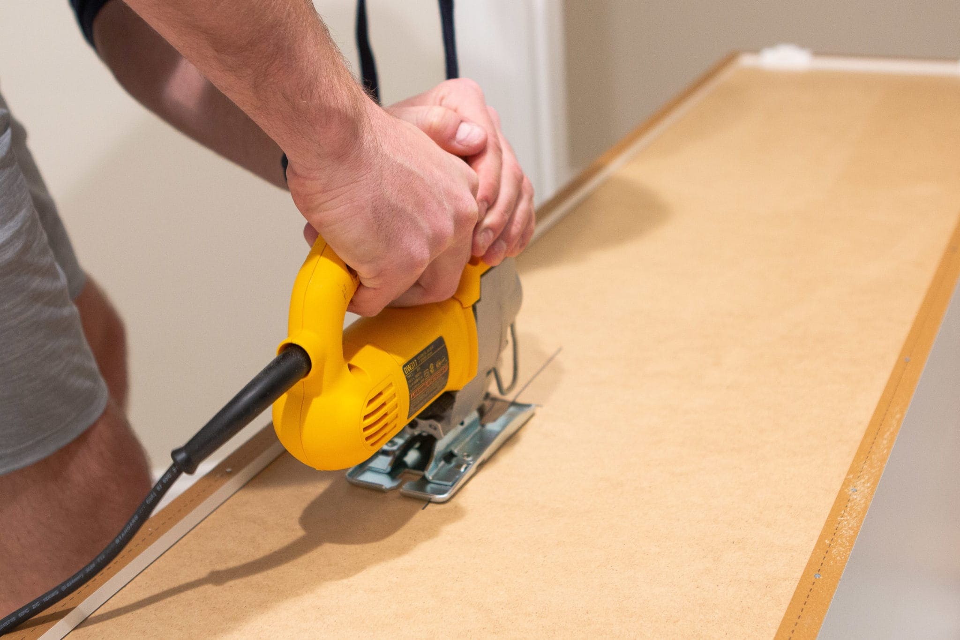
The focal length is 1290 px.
What's the depth to the yellow power tool near [401, 380]?
[A] 85.1 centimetres
[B] 175.1 centimetres
[C] 41.4 centimetres
[A] 85.1 centimetres
The warning label on tool near [426, 374] is how far from the camera?
[A] 177.7 centimetres
[B] 731.5 centimetres
[C] 360.5 centimetres
[D] 87.6 centimetres
[D] 87.6 centimetres
Can you see whether the spot at [725, 352] or the spot at [467, 521] is farther from the camera?
[A] the spot at [725, 352]
[B] the spot at [467, 521]
[A] the spot at [725, 352]
How distant is the warning label on tool near [426, 374] from the yellow power tool near [401, 380]?
[A] 4.2 centimetres
[B] 2.9 centimetres
[B] 2.9 centimetres
Is the gap between the camera and the spot at [627, 488] smaller than 200 centimetres?
[A] No
[B] Yes
[B] Yes
